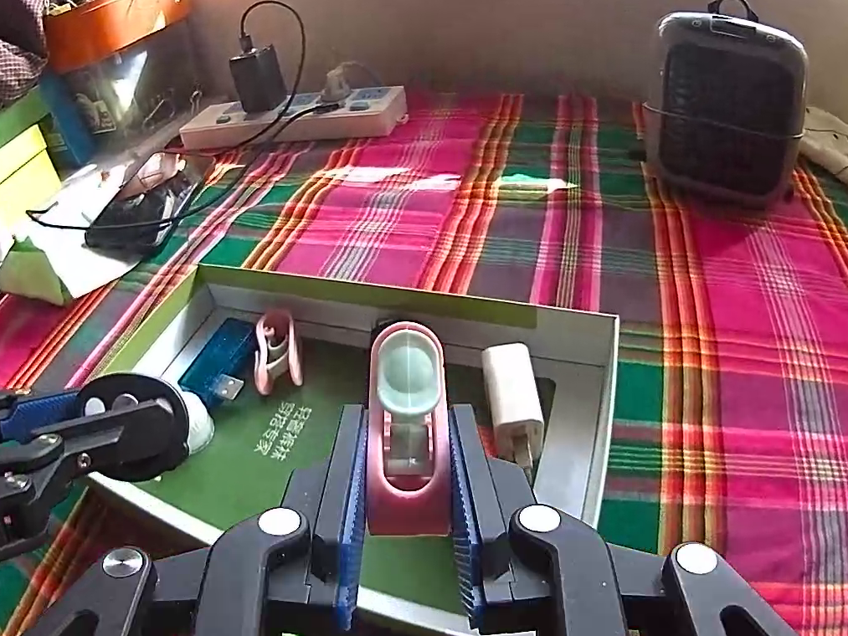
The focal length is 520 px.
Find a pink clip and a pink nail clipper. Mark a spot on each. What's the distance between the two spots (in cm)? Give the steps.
Pink clip: pixel (276, 336), depth ≈ 27.3 cm
Pink nail clipper: pixel (406, 386), depth ≈ 11.5 cm
Offset in the image plane ≈ 6.8 cm
Depth offset = 27.3 - 11.5 = 15.8 cm
Distance = √(offset in the image plane² + depth offset²) = √(6.8² + 15.8²) = 17.2 cm
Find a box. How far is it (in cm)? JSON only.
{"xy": [225, 484], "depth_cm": 22.1}
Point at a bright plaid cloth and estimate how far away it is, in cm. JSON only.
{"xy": [792, 416], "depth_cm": 19.4}
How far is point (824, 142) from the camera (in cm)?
34.3
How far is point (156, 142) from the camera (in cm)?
60.0
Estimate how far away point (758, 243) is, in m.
0.289
